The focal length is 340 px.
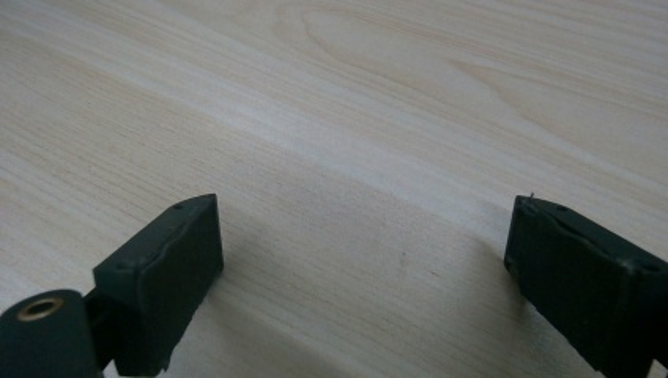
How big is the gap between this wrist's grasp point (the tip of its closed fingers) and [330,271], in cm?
2.3

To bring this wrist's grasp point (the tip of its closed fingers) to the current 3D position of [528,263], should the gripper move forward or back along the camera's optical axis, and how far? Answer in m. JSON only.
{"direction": "back", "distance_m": 0.033}

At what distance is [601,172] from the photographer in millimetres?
117

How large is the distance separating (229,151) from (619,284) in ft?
0.36

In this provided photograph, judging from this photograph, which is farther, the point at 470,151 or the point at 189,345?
the point at 470,151

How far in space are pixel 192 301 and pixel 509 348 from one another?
0.08 meters

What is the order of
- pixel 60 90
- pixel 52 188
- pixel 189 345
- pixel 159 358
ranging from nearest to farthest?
pixel 159 358, pixel 189 345, pixel 52 188, pixel 60 90

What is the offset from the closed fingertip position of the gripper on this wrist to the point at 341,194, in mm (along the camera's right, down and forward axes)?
(-6, -5, 1)

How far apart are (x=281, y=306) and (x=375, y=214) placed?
4.0 centimetres

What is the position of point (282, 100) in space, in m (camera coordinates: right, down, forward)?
(-0.020, -0.034, 0.133)

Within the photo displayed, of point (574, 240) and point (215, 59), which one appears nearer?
point (574, 240)

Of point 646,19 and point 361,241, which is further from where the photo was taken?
point 646,19

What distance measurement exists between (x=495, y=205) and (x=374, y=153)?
0.04 meters

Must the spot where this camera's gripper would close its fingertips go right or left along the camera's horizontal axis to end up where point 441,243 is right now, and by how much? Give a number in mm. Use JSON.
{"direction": "right", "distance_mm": 25}

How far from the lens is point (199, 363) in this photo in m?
0.09

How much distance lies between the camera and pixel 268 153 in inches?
4.78

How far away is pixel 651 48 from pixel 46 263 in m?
0.24

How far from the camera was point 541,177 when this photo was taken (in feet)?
0.38

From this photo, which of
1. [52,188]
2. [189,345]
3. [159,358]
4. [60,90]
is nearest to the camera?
[159,358]

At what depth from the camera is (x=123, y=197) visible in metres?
0.11

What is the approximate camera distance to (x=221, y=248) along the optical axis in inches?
3.87

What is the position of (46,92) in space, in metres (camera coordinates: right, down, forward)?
(-0.114, -0.039, 0.136)

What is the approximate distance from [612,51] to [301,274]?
0.16 meters

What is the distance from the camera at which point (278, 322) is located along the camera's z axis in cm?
9.5

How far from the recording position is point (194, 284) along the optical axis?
2.92 inches

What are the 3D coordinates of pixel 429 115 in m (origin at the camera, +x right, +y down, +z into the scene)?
(0.036, -0.028, 0.129)

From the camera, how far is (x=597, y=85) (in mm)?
137
